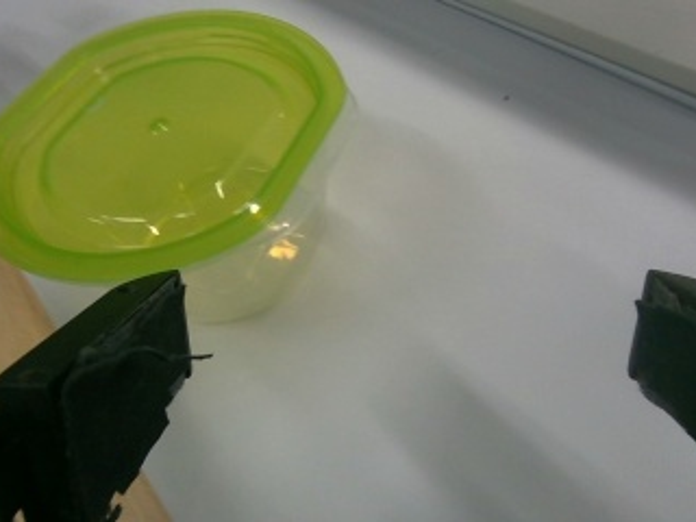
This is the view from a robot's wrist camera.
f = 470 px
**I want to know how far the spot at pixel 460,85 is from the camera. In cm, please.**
21.8 centimetres

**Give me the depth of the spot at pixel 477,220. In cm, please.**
17.8 centimetres

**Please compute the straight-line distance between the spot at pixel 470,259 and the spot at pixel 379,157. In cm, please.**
6.3 centimetres

